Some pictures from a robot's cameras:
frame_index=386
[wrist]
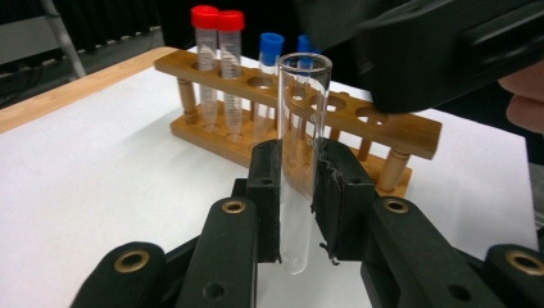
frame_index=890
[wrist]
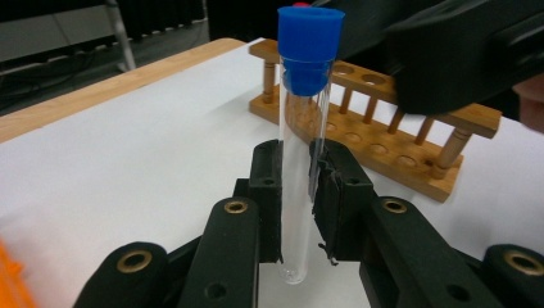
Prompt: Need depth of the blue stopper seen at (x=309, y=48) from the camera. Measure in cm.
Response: Approx. 5.9 centimeters.

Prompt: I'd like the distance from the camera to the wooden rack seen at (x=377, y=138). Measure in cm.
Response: Approx. 30.8 centimeters.

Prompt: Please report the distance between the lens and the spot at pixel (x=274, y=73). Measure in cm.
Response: Approx. 32.5 centimeters.

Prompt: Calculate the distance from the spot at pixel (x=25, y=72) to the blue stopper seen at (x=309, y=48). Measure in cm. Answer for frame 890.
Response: Approx. 222.1 centimeters.

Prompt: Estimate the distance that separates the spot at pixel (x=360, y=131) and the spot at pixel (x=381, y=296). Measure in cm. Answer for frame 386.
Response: Approx. 13.5 centimeters.

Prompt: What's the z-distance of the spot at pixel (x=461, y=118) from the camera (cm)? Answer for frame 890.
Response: Approx. 21.5 centimeters.

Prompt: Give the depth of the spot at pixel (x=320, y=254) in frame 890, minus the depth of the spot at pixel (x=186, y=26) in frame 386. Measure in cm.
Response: -104.4 centimeters.

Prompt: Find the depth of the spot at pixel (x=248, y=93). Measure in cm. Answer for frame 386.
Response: Approx. 21.8 centimeters.

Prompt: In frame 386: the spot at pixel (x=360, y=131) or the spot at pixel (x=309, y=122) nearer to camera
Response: The spot at pixel (x=309, y=122).

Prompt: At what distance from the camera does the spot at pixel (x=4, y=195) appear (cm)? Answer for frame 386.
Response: Approx. 23.9 centimeters.

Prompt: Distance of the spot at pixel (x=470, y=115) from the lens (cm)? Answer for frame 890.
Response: Approx. 21.8 centimeters.

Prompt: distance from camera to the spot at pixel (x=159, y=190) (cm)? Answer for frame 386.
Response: Approx. 24.8 centimeters.

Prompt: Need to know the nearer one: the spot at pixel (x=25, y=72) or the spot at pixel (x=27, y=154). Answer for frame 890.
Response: The spot at pixel (x=27, y=154).

